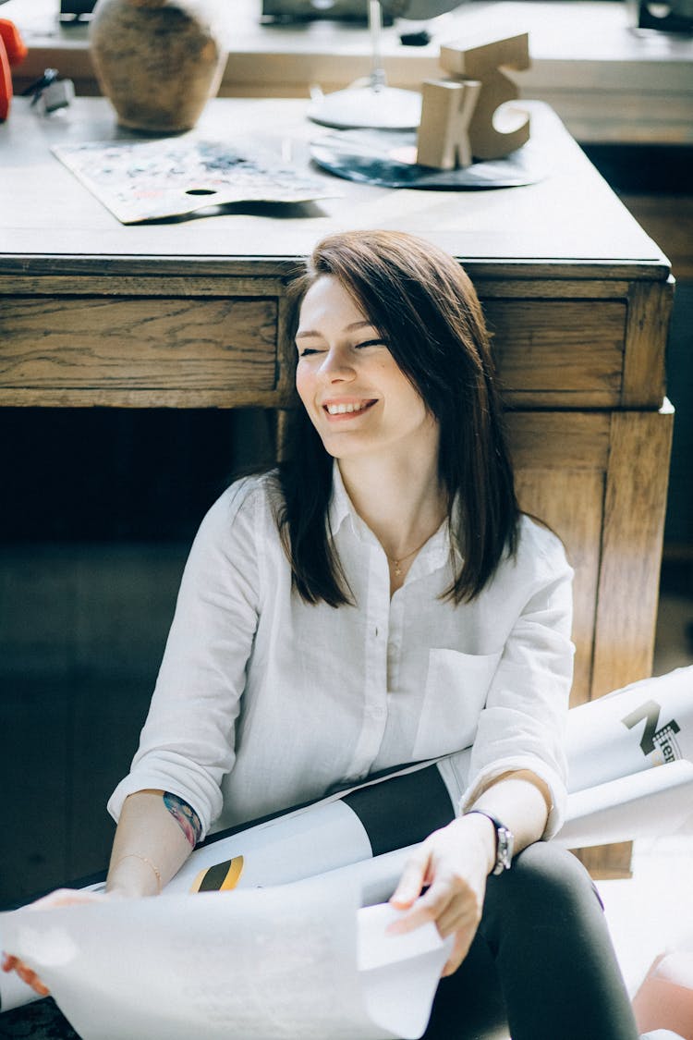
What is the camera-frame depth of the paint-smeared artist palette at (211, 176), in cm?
295.3
